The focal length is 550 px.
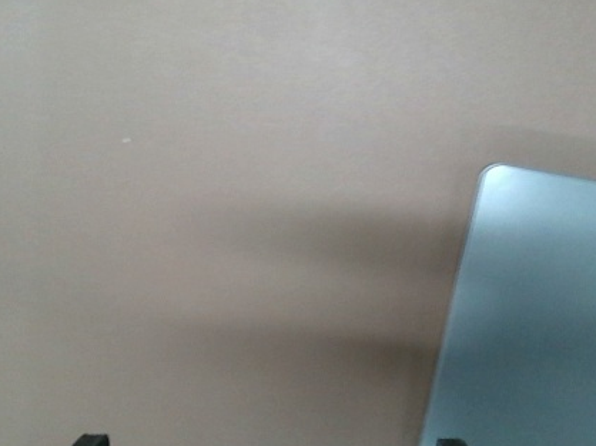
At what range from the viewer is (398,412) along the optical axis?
0.371 meters

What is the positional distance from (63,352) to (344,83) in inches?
10.71

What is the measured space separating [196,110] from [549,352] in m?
0.274

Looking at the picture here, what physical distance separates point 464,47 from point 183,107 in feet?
0.580

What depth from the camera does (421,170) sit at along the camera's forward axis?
1.128ft

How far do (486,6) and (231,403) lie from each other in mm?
306

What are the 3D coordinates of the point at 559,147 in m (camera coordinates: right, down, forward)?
(0.158, -0.046, 0.330)

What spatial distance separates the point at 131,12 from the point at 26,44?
75 millimetres

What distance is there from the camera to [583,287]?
13.25 inches

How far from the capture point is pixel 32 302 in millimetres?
393

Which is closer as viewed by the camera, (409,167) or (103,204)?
(409,167)

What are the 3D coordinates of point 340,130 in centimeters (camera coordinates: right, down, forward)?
(2.6, -5.8, 34.6)

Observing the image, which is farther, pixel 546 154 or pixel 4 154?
pixel 4 154

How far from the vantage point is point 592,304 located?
33.8 cm

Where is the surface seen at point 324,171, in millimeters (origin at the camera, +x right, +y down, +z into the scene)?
(17, -32, 352)

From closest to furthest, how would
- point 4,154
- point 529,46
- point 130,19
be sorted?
point 529,46 < point 130,19 < point 4,154

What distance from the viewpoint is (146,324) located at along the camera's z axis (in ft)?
1.261

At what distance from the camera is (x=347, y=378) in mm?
372

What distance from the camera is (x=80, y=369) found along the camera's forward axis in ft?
1.302

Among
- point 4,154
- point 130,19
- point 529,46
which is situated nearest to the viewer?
point 529,46

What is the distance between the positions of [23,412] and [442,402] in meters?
0.305

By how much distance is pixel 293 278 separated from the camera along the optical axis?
0.366 meters
